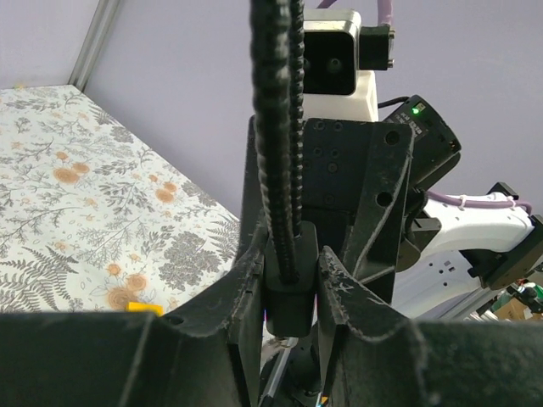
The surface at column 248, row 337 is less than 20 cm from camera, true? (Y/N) Y
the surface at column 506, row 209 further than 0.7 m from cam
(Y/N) N
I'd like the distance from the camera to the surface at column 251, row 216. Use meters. 0.181 m from the camera.
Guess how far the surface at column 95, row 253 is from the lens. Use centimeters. Roughly 57.4 cm.
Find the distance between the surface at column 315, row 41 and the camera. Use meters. Approximately 0.193 m.
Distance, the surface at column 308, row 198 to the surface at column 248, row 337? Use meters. ~0.126 m
